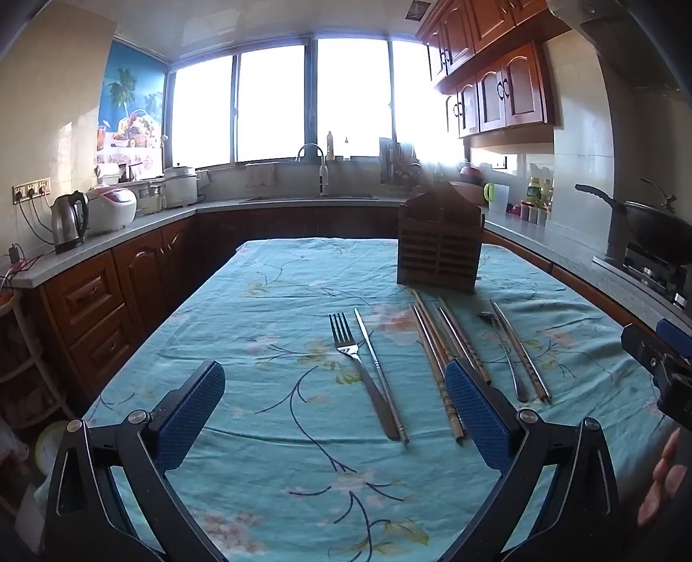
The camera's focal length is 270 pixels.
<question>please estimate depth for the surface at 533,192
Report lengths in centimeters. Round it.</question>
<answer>Approximately 107 centimeters.</answer>
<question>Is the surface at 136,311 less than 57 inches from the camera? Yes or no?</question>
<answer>Yes.</answer>
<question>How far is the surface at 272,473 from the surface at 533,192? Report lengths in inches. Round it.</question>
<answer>Roughly 62 inches.</answer>
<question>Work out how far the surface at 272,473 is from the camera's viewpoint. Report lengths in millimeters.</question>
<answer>148 millimeters.</answer>
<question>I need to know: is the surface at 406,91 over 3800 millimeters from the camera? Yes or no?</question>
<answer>No.</answer>
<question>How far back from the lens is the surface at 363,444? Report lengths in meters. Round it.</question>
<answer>It's about 0.17 meters away.</answer>
